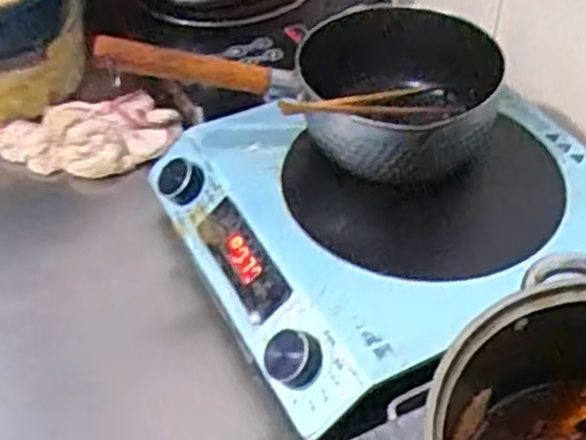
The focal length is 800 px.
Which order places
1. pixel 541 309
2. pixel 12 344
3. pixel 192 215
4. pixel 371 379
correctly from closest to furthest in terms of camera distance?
pixel 541 309, pixel 371 379, pixel 192 215, pixel 12 344

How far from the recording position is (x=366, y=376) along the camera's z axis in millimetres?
568

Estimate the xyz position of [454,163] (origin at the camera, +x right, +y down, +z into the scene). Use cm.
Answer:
(14.1, -5.0, 69.5)

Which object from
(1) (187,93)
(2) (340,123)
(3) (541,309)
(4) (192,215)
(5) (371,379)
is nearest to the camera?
(3) (541,309)

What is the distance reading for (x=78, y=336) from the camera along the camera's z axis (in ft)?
3.236

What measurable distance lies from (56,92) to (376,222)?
39.5 centimetres

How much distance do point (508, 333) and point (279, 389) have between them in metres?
0.183

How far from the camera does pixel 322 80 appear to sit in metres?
0.717

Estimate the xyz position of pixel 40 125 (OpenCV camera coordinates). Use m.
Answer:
(-0.268, -0.100, 0.870)

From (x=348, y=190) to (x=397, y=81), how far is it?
0.121 m

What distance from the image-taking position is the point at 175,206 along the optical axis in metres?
0.731

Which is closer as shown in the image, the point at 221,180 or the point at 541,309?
the point at 541,309

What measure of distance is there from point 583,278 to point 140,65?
0.412 meters

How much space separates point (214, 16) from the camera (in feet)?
3.104

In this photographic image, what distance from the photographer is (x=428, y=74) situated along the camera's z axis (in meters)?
0.735

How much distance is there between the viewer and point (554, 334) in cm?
49.2

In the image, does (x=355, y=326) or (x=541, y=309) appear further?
(x=355, y=326)

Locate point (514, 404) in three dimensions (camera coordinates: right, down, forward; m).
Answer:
(0.143, 0.119, 0.514)

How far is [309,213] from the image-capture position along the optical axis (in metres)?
0.699

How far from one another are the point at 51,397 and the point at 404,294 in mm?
607

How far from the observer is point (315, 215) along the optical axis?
0.698m

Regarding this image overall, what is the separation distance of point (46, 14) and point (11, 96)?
0.365 ft

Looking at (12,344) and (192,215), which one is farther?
(12,344)
